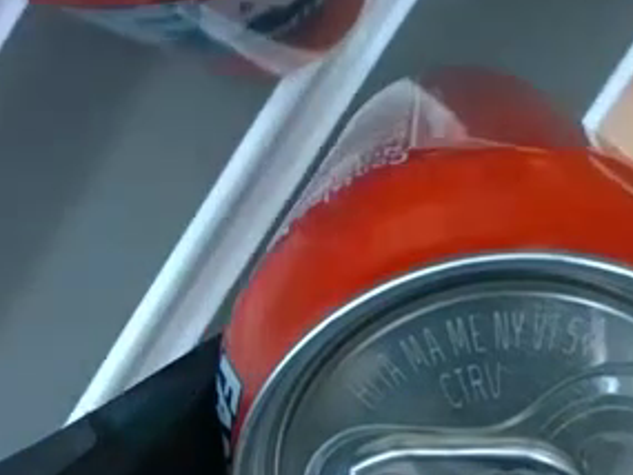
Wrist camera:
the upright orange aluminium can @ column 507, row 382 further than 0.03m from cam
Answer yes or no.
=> yes
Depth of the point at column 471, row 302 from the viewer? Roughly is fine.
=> about 7cm
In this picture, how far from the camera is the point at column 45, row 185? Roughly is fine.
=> about 20cm
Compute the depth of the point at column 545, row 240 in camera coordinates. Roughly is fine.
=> about 7cm
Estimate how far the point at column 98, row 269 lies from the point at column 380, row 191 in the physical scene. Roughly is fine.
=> about 14cm
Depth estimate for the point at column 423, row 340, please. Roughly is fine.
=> about 7cm
